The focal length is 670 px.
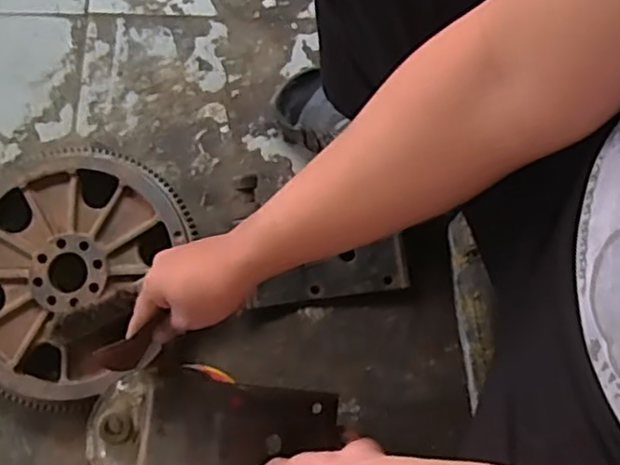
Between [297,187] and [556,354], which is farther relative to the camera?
[297,187]

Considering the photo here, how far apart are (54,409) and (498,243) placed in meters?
0.55

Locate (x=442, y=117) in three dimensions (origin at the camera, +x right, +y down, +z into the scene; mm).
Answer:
(83, -72, 418)

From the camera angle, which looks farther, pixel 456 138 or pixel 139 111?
pixel 139 111

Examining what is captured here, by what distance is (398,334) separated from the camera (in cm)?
81.3

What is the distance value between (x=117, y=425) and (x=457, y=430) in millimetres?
386

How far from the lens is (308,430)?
672 millimetres

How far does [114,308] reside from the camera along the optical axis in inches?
29.81

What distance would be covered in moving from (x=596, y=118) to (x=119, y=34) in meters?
0.69

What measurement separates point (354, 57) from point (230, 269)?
0.20 meters

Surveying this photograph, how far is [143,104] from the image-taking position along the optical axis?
0.88 m

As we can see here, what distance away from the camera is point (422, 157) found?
435 mm

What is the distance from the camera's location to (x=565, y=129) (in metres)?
0.40

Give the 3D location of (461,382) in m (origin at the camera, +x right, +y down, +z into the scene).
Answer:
(0.181, 0.179, 0.793)

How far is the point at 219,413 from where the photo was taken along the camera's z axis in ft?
2.12

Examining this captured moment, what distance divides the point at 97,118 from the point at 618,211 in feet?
2.27

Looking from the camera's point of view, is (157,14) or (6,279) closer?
(6,279)

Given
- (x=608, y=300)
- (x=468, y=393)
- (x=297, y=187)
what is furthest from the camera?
(x=468, y=393)

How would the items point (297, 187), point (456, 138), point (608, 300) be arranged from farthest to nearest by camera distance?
1. point (297, 187)
2. point (456, 138)
3. point (608, 300)

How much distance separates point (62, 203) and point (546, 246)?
1.939 feet

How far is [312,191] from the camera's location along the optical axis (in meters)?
0.49

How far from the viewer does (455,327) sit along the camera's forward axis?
810 millimetres

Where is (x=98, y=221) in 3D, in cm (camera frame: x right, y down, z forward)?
(-26.0, -1.4, 81.3)
